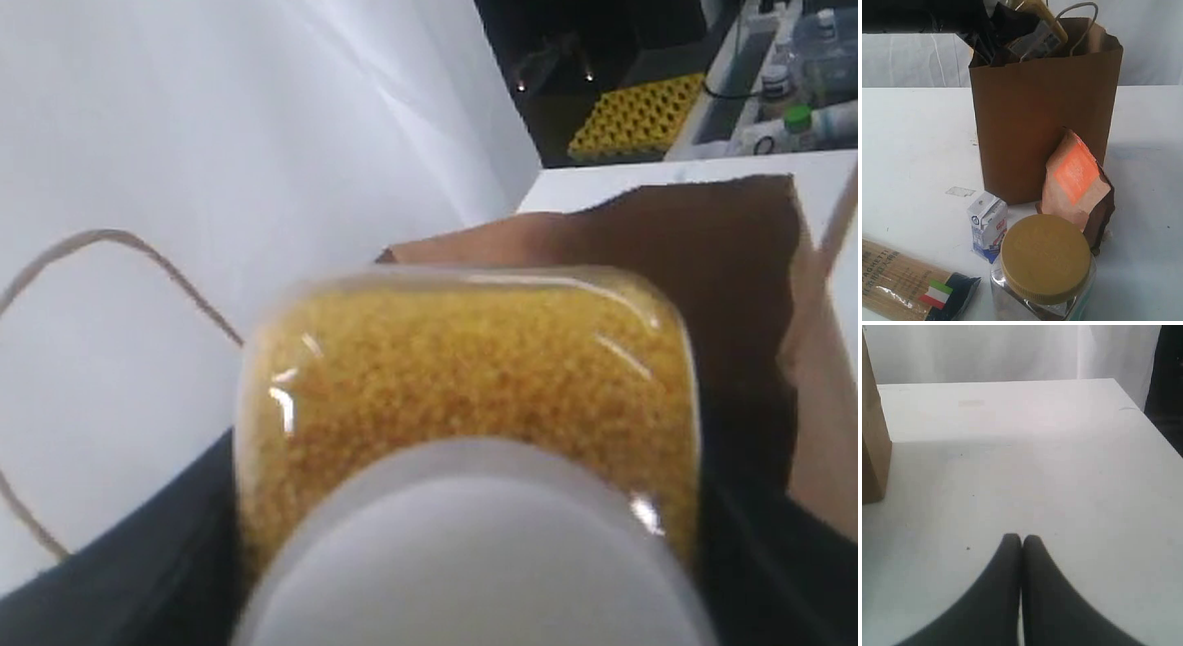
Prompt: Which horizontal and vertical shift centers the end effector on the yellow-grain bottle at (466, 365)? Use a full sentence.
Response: The alignment correction needed for the yellow-grain bottle at (466, 365) in the gripper frame is 0.0 inches left and 1.1 inches up.

